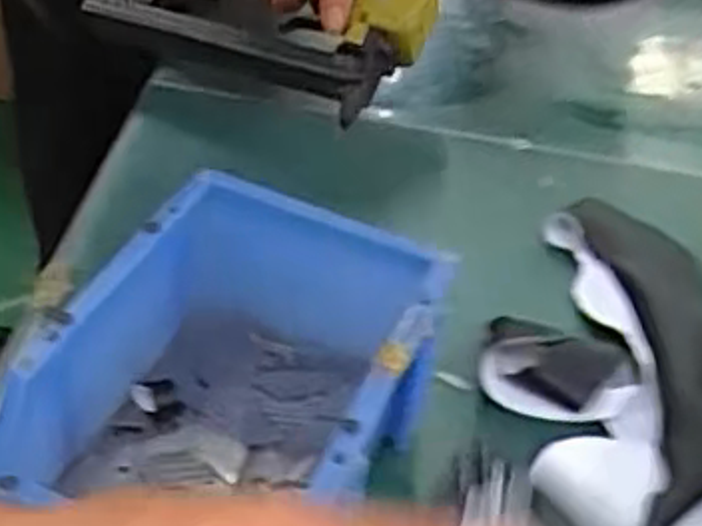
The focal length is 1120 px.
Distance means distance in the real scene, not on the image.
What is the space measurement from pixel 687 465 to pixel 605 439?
34 millimetres

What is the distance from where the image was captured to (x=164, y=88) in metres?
0.678

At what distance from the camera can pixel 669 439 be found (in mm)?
499

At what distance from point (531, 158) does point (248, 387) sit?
239mm

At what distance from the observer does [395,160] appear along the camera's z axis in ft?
2.166

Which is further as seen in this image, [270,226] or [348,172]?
[348,172]

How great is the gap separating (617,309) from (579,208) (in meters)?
0.070

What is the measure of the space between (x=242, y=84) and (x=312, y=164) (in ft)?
0.208

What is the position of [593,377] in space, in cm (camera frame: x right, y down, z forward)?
(10.3, 4.9, 50.6)

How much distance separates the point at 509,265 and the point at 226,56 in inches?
7.84

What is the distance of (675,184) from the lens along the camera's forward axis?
0.638 m

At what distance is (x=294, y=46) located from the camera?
2.072 feet

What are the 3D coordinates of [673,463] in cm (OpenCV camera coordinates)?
(13.2, 8.2, 49.1)

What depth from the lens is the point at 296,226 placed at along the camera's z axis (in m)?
0.469

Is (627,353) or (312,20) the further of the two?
(312,20)

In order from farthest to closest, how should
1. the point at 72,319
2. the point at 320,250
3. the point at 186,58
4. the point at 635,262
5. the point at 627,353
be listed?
the point at 186,58 → the point at 635,262 → the point at 627,353 → the point at 320,250 → the point at 72,319

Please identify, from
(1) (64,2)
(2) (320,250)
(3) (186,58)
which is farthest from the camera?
(1) (64,2)

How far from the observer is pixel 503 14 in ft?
2.533

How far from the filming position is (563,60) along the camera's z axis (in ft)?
2.442

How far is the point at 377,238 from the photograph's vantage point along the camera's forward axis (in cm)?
46.3

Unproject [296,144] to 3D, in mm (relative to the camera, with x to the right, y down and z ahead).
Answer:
(-33, -71, 666)

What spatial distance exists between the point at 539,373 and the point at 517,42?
320 millimetres
